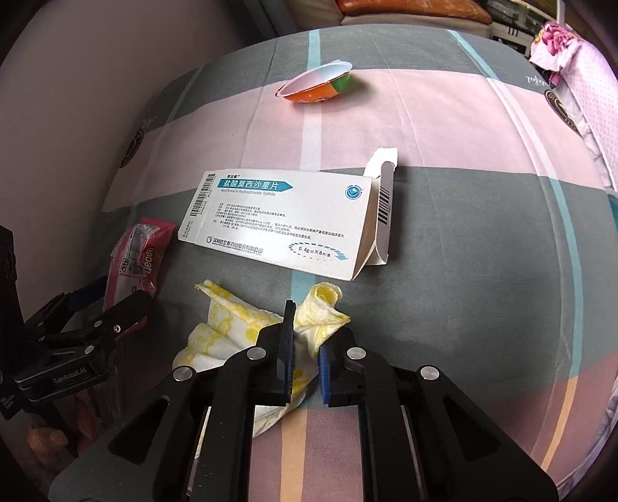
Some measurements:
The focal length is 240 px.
In this image, is the flattened white medicine box at (286, 222) over 6 centimeters away from the camera? Yes.
Find the yellow-patterned white tissue. Give the pixel, then the depth in centimetres. (231, 328), 12.3 centimeters
distance point (314, 418) and point (414, 150)
I need it in centimetres. About 19.1 centimeters.
Can you tell how far point (229, 273) is from the camera? I need it in centimetres. About 15.9 centimeters.
